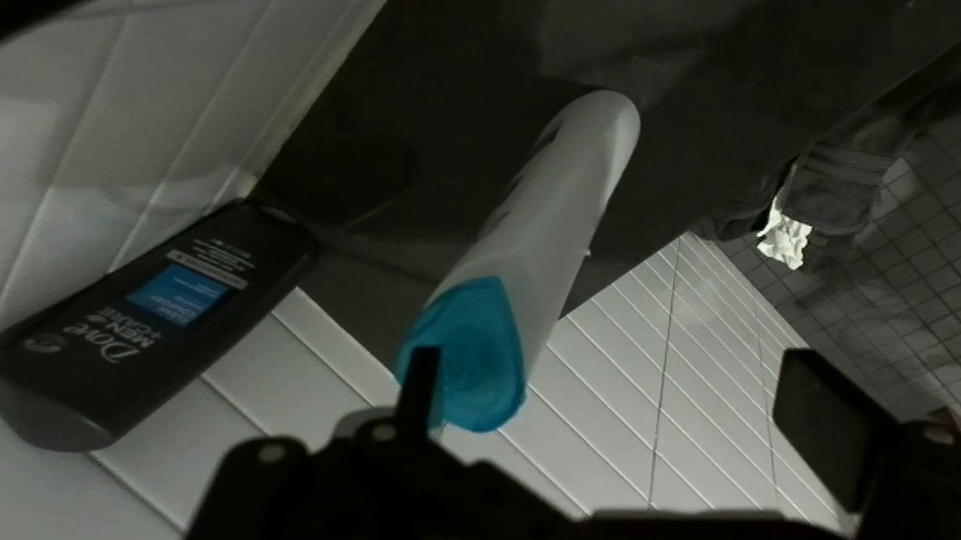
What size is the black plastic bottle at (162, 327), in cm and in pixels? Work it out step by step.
Actual size ≈ 20.4 cm
Edge pixels: (4, 417), (315, 242)
Size in the image = √((315 − 4)² + (417 − 242)²) = 357 px
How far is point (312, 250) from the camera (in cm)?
43.9
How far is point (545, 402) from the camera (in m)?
0.60
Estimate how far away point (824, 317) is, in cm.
141.4
